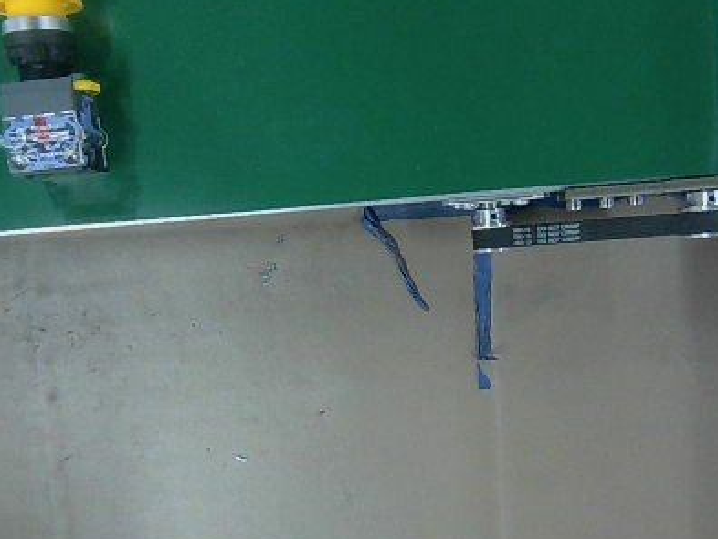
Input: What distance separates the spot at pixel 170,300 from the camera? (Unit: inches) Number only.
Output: 18.7
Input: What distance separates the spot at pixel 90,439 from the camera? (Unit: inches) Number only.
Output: 19.0
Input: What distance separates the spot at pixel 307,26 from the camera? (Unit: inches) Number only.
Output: 15.6
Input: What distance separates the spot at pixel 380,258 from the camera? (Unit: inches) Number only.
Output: 18.4
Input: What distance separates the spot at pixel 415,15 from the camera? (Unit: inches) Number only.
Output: 15.4
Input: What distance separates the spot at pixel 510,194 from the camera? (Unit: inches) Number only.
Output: 15.4
